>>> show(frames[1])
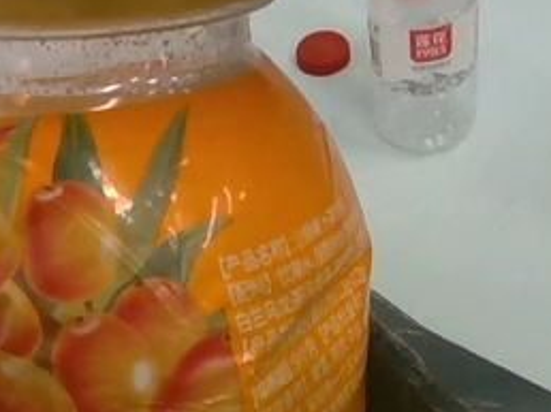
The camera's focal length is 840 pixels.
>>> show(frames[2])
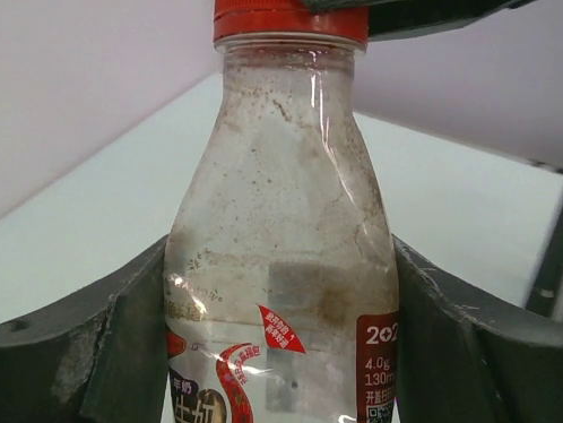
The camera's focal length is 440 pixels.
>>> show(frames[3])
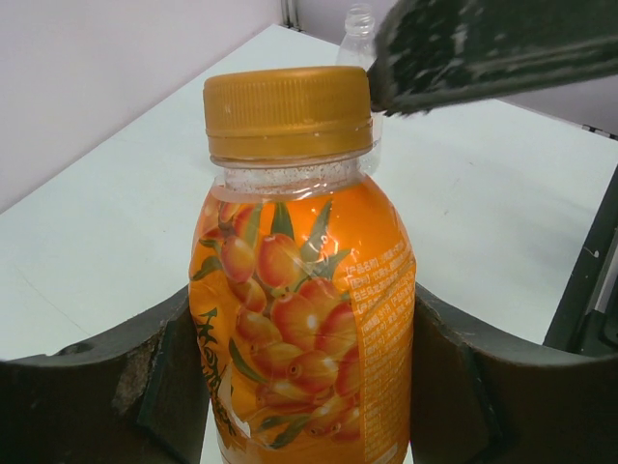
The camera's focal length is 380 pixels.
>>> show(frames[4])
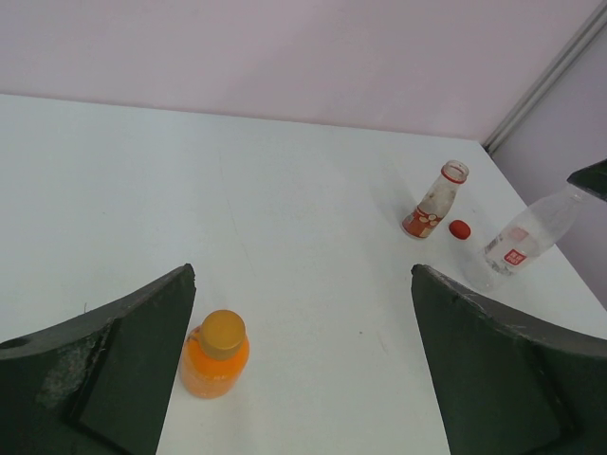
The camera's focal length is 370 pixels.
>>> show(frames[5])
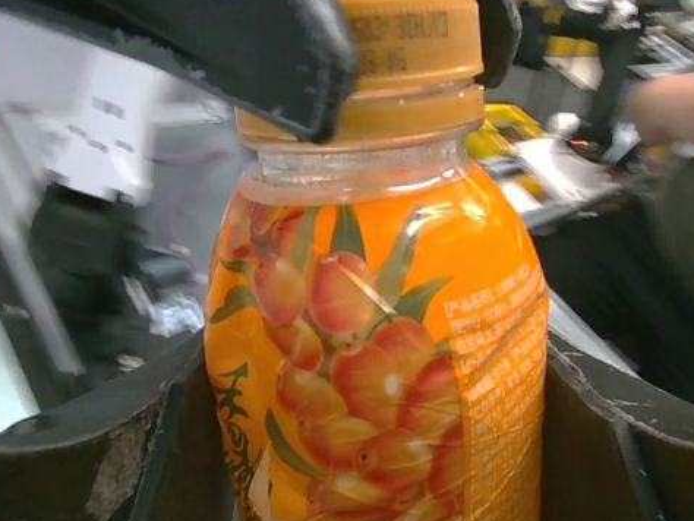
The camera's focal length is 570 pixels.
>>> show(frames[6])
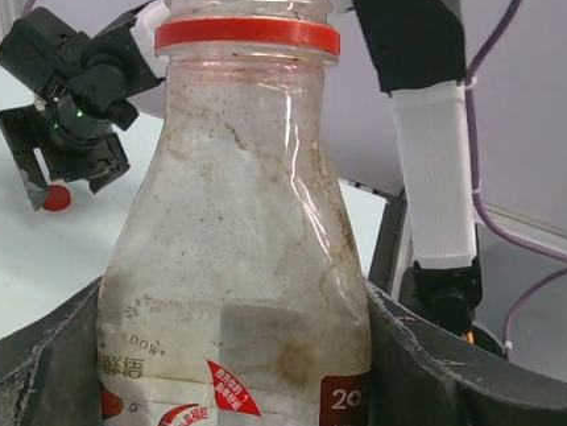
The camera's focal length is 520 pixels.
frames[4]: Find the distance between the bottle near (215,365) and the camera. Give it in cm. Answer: 33.6 centimetres
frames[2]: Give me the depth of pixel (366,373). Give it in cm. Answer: 11.3 centimetres
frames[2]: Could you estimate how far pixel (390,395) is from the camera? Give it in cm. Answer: 11.7 centimetres
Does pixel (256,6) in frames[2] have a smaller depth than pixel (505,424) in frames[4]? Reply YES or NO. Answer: NO
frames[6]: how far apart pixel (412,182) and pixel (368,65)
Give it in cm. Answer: 36.4 centimetres
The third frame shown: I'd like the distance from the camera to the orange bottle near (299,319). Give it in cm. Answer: 8.3 centimetres
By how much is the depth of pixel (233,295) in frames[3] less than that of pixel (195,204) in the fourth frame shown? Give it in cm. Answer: 46.4 centimetres
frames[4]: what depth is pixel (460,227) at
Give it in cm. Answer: 69.6 centimetres
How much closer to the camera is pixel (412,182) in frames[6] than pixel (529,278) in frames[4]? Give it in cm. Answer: 22.2 centimetres
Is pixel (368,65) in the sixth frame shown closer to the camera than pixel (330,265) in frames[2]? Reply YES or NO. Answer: NO
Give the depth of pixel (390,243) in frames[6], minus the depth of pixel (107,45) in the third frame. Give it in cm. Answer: 16.6 centimetres
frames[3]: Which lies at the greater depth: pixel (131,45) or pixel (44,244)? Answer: Pixel (131,45)
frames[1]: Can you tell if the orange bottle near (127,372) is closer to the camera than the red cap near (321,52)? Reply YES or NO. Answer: YES
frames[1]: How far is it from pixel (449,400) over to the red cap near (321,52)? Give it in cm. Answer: 56.3 centimetres
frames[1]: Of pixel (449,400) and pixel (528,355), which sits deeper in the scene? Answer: Pixel (528,355)
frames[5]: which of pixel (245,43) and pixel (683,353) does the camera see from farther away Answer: Pixel (683,353)
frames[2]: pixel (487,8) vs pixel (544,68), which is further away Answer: Pixel (544,68)
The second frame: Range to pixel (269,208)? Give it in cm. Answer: 11.0 centimetres
